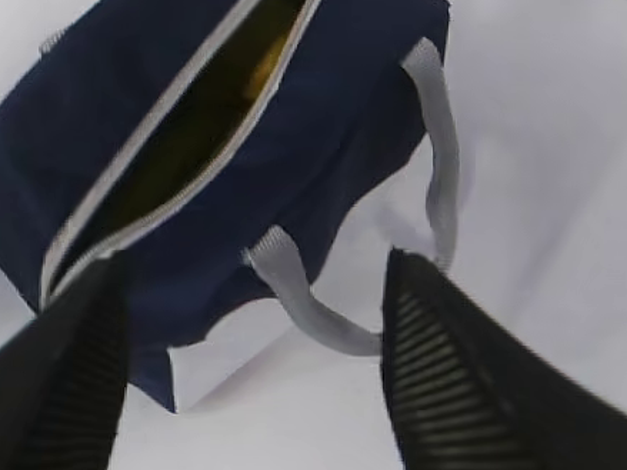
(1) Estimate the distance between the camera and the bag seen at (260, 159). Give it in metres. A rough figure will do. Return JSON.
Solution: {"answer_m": 0.29}
